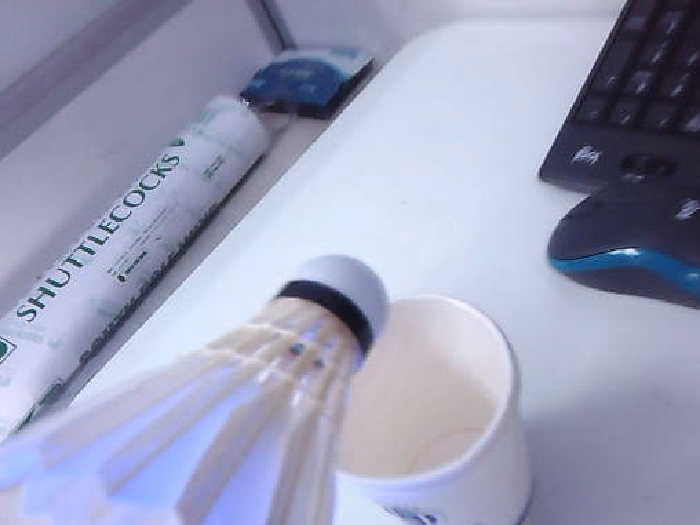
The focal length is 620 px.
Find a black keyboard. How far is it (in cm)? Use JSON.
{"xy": [699, 97], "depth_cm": 31.5}
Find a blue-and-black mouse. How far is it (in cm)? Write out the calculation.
Location: (664, 248)
Endpoints: (650, 298), (672, 184)
Apparent span = sqrt((672 - 650)**2 + (298 - 184)**2) = 116 px
Actual span ~ 5.2 cm
Depth = focal length * actual span / apparent span = 620 * 5.2 / 116 = 27.8 cm
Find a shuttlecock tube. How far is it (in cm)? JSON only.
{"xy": [98, 284], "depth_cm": 49.7}
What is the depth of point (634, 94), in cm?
33.7
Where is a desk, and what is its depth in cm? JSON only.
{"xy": [631, 455], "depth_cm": 25.1}
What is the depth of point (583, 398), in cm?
27.5
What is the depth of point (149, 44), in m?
0.586
